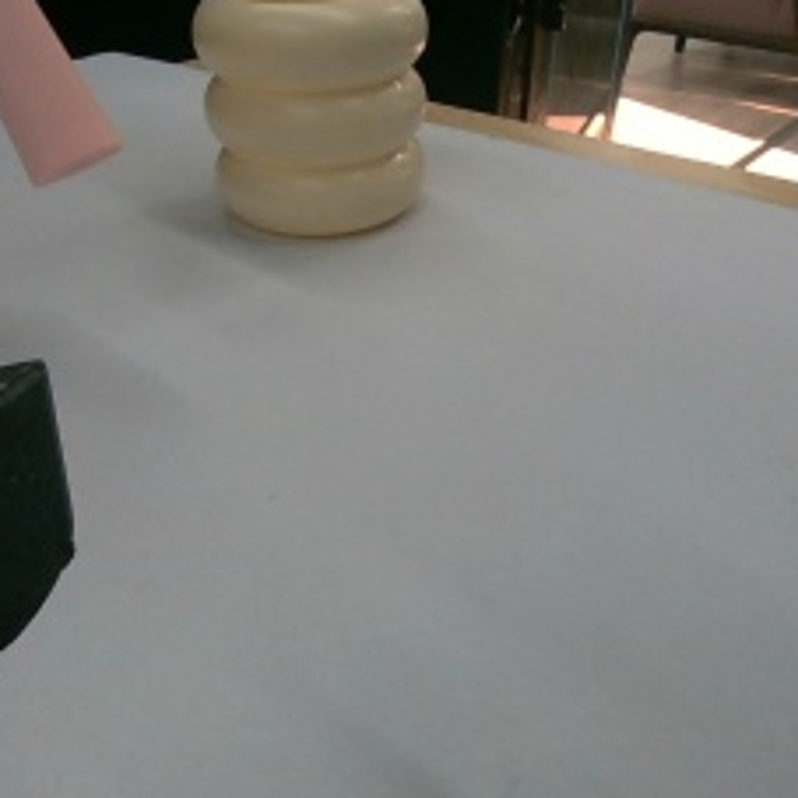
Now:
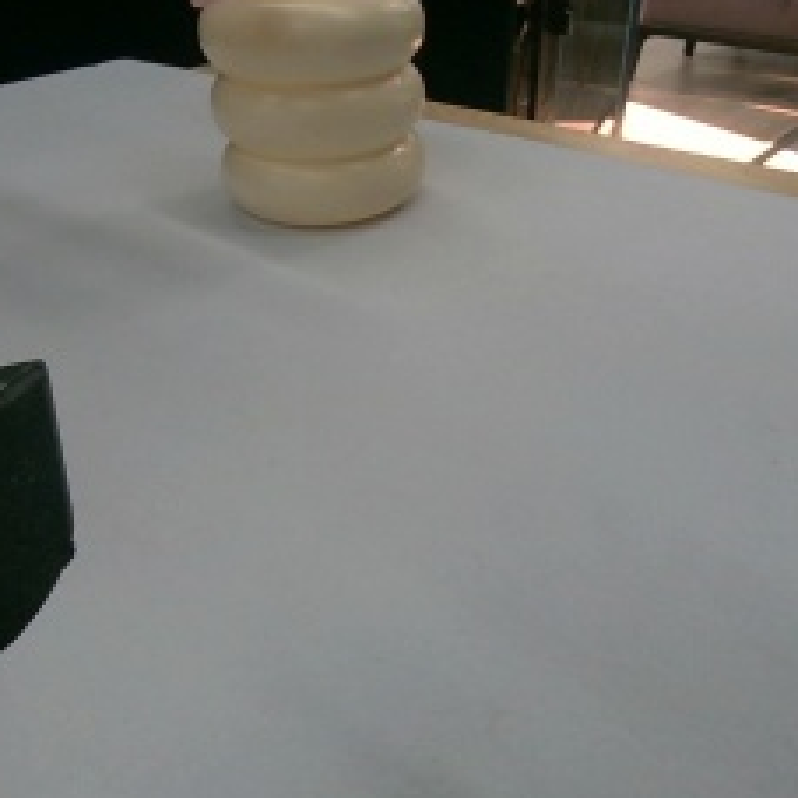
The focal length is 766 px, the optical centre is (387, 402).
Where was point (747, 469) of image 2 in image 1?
[765, 507]
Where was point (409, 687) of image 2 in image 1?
[420, 752]
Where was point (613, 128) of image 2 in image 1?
[604, 125]
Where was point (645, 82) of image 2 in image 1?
[635, 78]
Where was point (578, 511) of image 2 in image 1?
[592, 553]
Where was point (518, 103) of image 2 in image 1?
[510, 99]
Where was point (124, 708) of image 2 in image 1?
[117, 775]
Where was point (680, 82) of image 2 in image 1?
[670, 78]
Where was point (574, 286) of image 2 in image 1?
[581, 304]
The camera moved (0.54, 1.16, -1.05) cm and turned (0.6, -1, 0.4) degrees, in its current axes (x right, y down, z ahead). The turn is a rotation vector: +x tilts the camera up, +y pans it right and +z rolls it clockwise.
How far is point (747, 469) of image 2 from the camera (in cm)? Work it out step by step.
Match in image 1: (765, 507)
Lens distortion: small
Without the rotation = (765, 507) rotated by (-0.6, 1, -0.4) degrees = (783, 513)
Disparity in y = 513 - 469 = 44 px
Pixels from centre = 513 - 402 = 111 px
Depth = (focal length * move down - pixels from centre * move ahead) / disparity = (766 * 1.16 - 111 * (-1.05)) / 44 = (888.56 - (-116.55)) / 44 = 1005.11 / 44 = 22.8 cm
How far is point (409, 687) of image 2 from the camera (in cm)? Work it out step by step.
Match in image 1: (420, 752)
Lens distortion: small
Without the rotation = (420, 752) rotated by (-0.6, 1, -0.4) degrees = (436, 762)
Disparity in y = 762 - 687 = 75 px
Pixels from centre = 762 - 402 = 360 px
Depth = (focal length * move down - pixels from centre * move ahead) / disparity = (766 * 1.16 - 360 * (-1.05)) / 75 = (888.56 - (-378)) / 75 = 1266.56 / 75 = 16.9 cm
